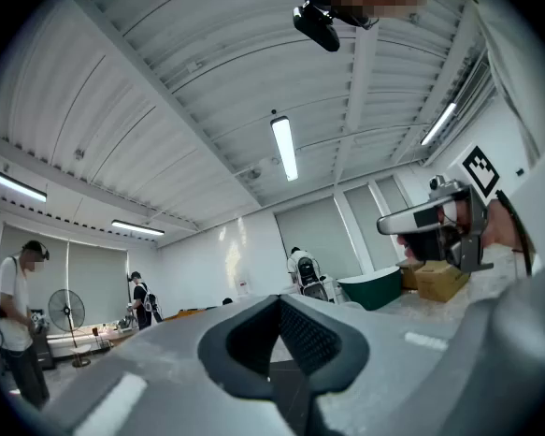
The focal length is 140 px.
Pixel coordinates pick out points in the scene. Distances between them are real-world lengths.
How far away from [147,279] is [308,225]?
4.648 metres

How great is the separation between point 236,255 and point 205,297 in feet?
4.651

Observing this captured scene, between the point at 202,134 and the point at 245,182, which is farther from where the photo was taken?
the point at 245,182

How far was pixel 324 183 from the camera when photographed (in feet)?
9.613

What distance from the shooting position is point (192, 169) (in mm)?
1780

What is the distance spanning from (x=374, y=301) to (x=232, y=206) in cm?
328.2

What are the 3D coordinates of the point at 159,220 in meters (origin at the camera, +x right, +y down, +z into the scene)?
(-2.217, 0.038, 2.336)

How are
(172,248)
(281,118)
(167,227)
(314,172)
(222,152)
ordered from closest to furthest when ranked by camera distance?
(281,118), (222,152), (314,172), (167,227), (172,248)

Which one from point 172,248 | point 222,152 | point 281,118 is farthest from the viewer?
point 172,248

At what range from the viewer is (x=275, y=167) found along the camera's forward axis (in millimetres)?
2282

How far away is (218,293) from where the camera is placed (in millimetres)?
3043

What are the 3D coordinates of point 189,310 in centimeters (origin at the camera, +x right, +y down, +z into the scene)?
(-222.3, 245.4, 303.7)

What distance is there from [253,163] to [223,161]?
0.502m

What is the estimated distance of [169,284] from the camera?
132.92 inches

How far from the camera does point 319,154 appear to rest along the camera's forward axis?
2.205 metres

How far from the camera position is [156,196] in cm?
197.3

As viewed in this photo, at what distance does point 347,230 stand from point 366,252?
2.022 feet

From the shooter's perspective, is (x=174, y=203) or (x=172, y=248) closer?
(x=174, y=203)

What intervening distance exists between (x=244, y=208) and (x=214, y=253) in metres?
1.363

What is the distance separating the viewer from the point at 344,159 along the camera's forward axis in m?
2.207

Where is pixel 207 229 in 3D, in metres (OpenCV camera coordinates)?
(-1.727, 0.306, 3.520)

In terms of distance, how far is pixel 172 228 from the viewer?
3.244 m

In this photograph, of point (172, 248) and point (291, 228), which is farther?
point (172, 248)
